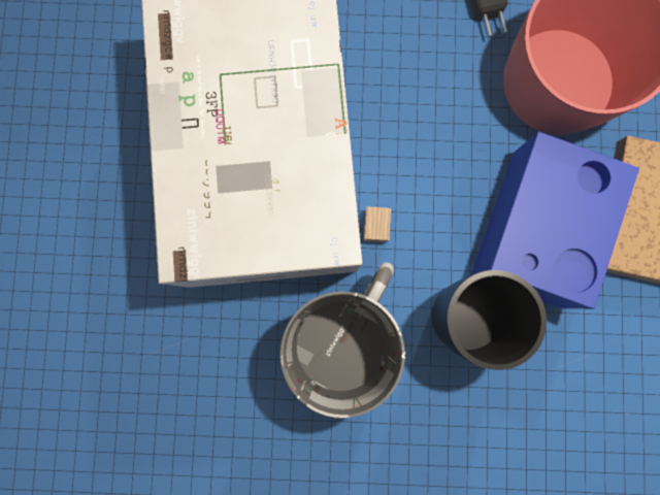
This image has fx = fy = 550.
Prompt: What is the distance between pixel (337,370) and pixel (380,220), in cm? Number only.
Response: 12

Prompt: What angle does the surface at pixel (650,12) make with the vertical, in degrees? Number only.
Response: 3

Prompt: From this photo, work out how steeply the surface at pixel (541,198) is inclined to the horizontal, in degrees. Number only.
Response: 0

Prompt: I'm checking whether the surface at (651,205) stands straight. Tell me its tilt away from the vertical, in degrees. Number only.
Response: 90

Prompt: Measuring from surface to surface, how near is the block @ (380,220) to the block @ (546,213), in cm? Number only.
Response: 7

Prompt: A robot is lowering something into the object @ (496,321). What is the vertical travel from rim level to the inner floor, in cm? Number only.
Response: 7

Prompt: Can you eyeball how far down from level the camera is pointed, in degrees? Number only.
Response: 84

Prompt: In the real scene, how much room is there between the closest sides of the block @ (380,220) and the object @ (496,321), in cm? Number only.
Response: 6

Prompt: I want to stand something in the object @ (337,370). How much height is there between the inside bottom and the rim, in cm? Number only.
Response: 7

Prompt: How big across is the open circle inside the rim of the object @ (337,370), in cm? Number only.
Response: 8

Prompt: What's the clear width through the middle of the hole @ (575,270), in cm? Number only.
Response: 3

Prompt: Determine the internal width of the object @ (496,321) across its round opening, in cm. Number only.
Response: 6

